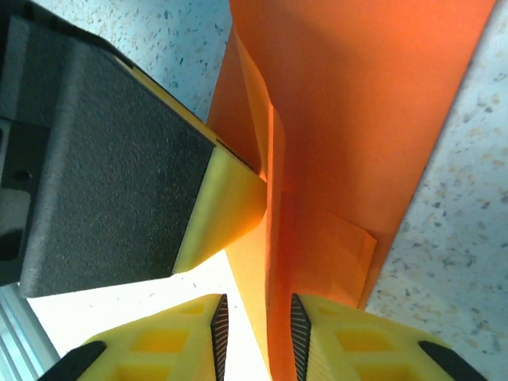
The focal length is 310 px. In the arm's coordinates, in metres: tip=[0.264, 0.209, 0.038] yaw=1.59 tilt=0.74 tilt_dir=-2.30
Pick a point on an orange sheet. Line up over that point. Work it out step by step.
Orange sheet: at (336, 90)
Going straight down, the gripper lands at: (304, 285)
Offset right in the image ≈ 0.014 m
Offset up in the image ≈ 0.071 m
Image right, in the arm's axes = (cos(yaw), sin(yaw)) = (cos(1.59), sin(1.59)) = (-0.019, 1.000)
Image up, in the arm's axes = (-sin(yaw), cos(yaw)) = (-1.000, -0.019)
Move = offset right · image right + offset up · image up = 0.014 · (-0.019, 1.000) + 0.071 · (-1.000, -0.019) = (-0.071, 0.013) m
New position = tip + move = (0.264, 0.209) + (-0.071, 0.013) = (0.193, 0.222) m
Distance to move = √((-0.071)² + 0.013²) = 0.072 m
Lined up already (within 0.02 m)? 0.072 ≥ 0.02, so no
